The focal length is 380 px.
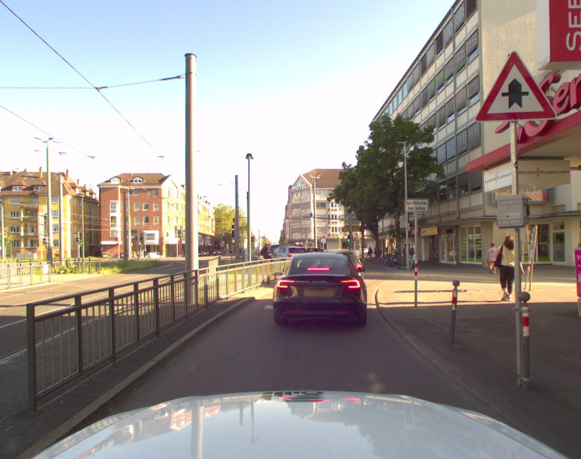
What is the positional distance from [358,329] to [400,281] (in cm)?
975

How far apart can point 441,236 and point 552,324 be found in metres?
27.1

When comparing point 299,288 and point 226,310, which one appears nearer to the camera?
point 299,288

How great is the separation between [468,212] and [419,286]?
16.5 metres

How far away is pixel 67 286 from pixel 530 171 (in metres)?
15.9

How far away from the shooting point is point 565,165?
27.0 ft

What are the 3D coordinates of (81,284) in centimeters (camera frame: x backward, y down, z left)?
(-1650, 238, 915)

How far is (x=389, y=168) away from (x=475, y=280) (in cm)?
1373

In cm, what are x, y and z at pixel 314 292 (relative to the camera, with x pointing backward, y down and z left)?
(-691, 115, -42)

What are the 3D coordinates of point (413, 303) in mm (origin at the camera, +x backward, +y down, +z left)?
(-10045, 1950, -3246)

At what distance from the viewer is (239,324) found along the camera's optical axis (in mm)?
7563

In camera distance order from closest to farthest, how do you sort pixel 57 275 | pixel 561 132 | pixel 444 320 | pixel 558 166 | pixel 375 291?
pixel 561 132
pixel 444 320
pixel 558 166
pixel 375 291
pixel 57 275

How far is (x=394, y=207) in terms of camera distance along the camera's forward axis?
28.4 m

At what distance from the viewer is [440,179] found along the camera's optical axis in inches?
1289

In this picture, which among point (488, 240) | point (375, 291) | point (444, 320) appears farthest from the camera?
point (488, 240)

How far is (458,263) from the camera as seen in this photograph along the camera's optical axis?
28.9 m

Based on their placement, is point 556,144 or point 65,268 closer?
point 556,144

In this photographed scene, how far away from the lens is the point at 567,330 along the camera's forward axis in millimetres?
6359

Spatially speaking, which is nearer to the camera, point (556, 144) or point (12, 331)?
point (12, 331)

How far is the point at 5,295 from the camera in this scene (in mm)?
12347

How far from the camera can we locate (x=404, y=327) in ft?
23.1

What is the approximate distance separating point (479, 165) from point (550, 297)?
470 centimetres

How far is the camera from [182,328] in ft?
21.7
